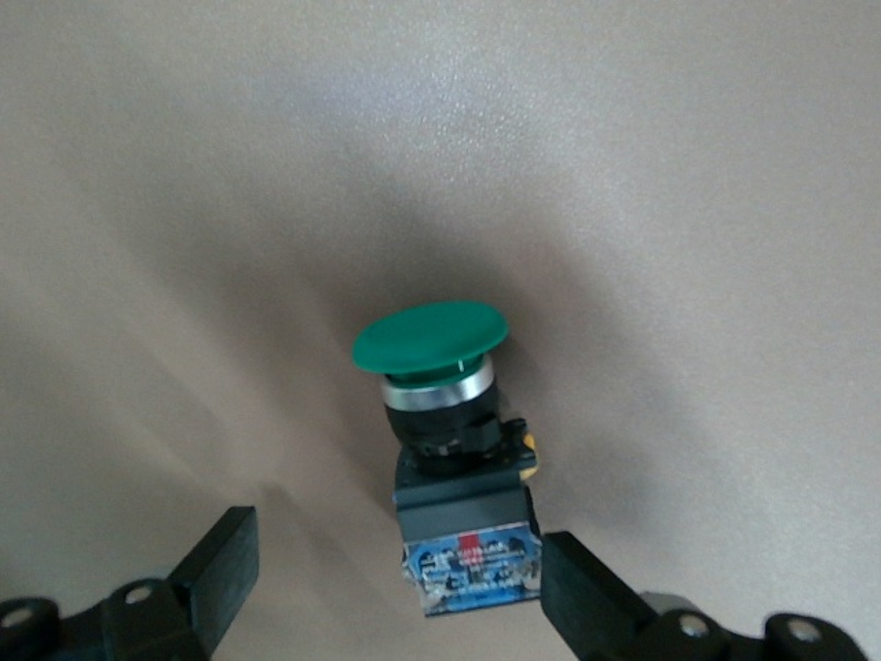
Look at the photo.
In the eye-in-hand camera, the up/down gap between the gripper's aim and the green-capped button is six centimetres up.
